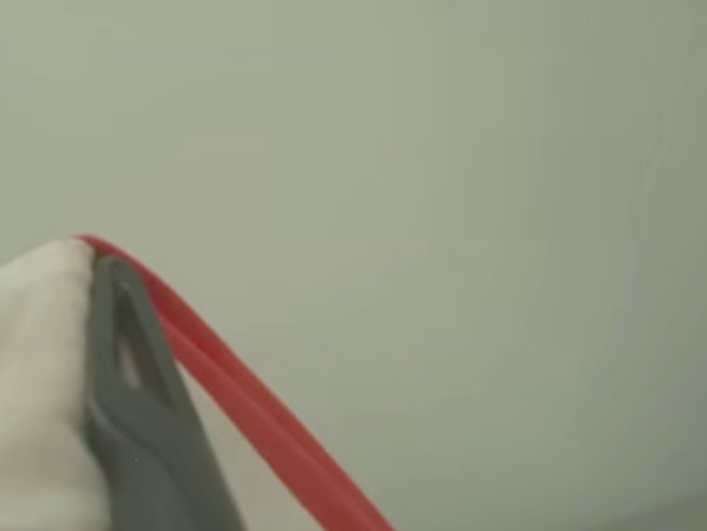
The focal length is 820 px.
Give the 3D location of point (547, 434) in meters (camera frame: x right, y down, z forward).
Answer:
(0.154, 0.140, 0.741)

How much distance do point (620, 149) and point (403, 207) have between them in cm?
18.3

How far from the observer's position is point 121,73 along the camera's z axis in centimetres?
60.2

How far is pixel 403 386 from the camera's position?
0.698 metres

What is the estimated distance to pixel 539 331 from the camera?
728 mm

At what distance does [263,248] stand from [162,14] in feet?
0.657

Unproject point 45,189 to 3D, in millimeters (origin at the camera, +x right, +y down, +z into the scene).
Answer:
(-234, -60, 591)

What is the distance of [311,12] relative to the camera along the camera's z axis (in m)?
0.644

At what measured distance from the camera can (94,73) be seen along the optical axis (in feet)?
1.952

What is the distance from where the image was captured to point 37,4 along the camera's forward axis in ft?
1.887

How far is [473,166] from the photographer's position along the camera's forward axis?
2.288ft

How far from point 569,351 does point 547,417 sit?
58 mm

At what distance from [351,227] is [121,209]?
185mm

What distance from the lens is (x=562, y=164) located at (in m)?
0.720

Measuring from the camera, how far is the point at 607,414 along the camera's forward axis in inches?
29.69

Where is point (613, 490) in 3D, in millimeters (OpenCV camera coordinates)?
(211, 190, 764)

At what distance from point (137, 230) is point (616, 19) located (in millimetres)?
418

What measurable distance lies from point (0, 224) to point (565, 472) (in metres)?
0.513
